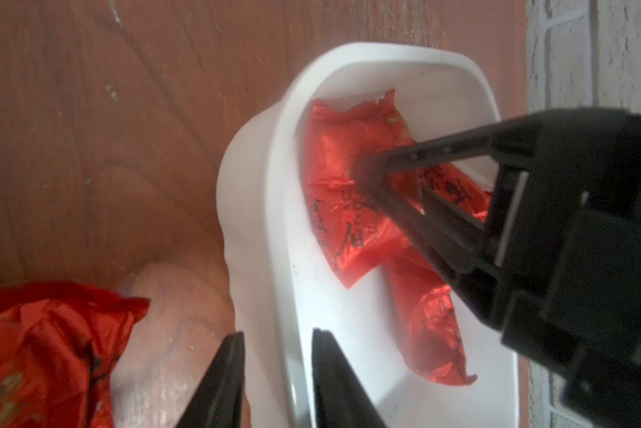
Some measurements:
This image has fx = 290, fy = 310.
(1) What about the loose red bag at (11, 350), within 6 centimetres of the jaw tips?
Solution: No
